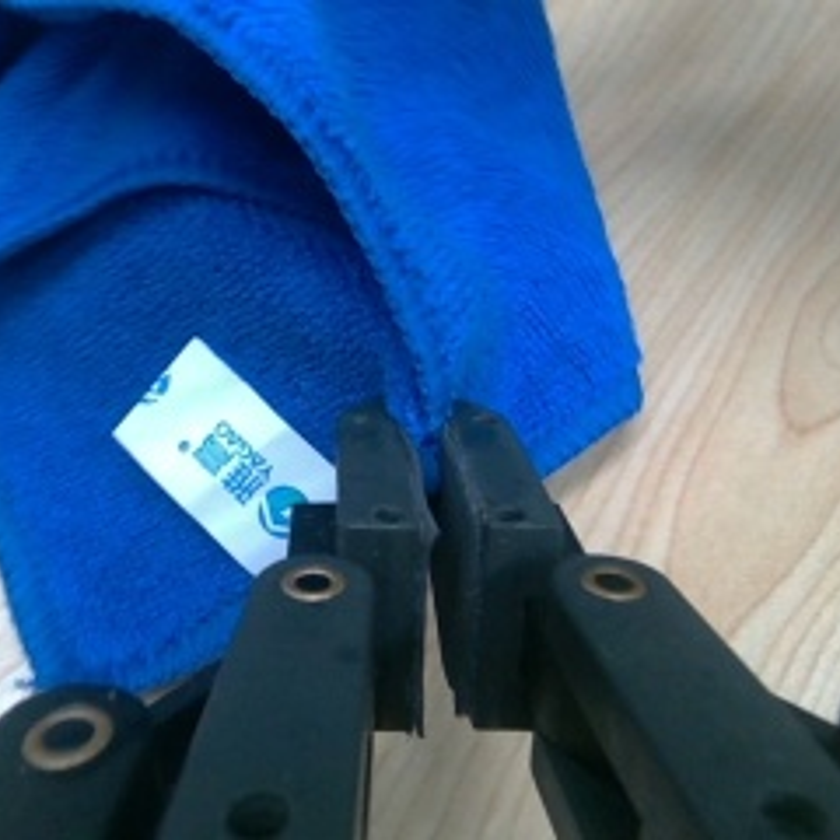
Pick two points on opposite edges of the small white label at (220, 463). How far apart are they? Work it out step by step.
Physical size: about 1.8 cm
Edge pixels: (179, 506), (271, 411)
Size in the image = sqrt((271 - 179)^2 + (506 - 411)^2) = 132 px
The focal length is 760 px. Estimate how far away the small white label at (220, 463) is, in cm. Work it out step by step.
Depth = focal length * physical size / size in the image = 760 * 1.8 / 132 = 10.4 cm
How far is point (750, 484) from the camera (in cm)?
13.6
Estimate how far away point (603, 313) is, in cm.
12.5
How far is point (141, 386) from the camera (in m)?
0.11
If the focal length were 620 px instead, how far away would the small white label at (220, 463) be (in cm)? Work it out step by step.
Depth = focal length * physical size / size in the image = 620 * 1.8 / 132 = 8.5 cm
